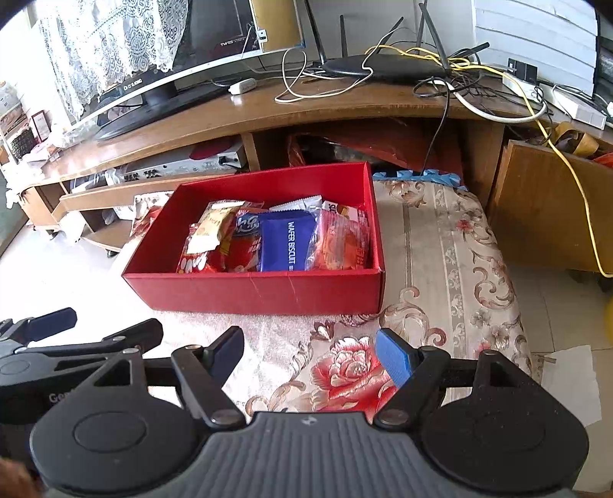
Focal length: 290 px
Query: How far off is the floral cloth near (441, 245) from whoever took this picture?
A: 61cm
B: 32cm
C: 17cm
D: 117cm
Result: B
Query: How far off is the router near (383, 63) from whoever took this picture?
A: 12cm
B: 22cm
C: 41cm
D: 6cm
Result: C
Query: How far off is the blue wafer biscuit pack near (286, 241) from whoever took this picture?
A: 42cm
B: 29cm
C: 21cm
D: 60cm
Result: B
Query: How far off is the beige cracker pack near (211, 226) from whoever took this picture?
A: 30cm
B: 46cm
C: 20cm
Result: A
